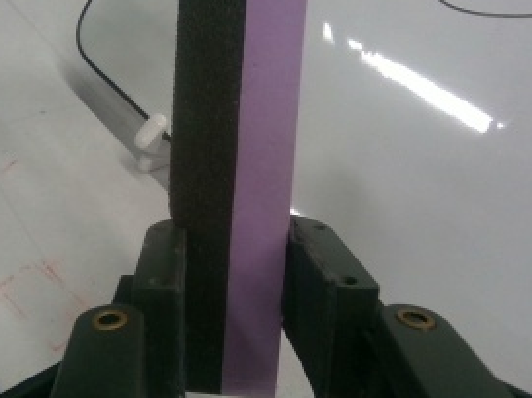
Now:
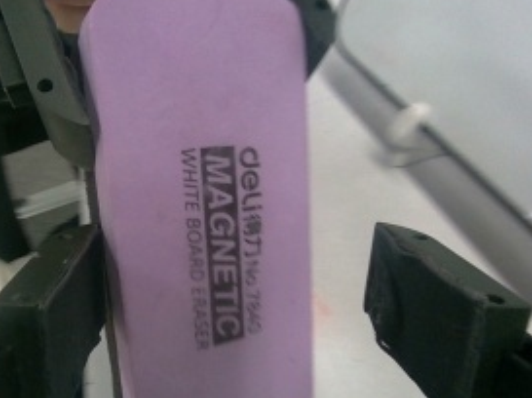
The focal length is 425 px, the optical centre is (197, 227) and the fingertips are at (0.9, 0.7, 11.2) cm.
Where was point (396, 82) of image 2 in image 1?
[136, 94]
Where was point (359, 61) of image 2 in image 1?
[101, 71]
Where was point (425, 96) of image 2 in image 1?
[160, 108]
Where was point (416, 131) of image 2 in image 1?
[160, 139]
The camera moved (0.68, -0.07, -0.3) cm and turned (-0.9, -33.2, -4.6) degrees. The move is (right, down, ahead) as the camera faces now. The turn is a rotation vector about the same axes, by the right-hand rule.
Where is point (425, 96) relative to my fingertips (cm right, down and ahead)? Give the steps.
Same point in image 1: (160, 108)
Lens distortion: small, but there's too little parallax to triangulate reliably
Depth: about 21.4 cm
Right of the camera: about 11.6 cm
Down from the camera: about -6.7 cm
From the fingertips = (right, down, depth) - fingertips = (11.6, -6.7, 21.4) - (0.9, 0.7, 11.2) = (10.7, -7.4, 10.2) cm
Between the fingers? no
